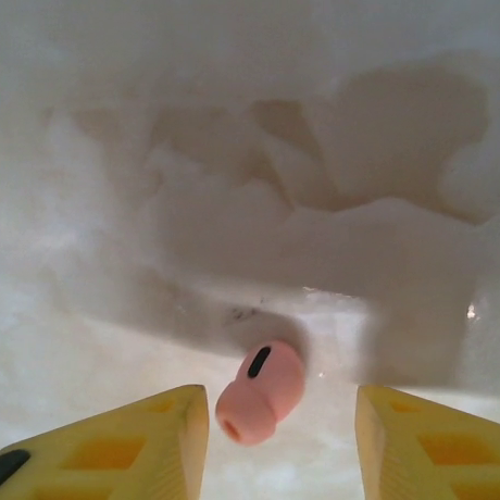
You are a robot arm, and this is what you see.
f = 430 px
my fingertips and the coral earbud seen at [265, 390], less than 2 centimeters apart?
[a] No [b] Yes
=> [b]
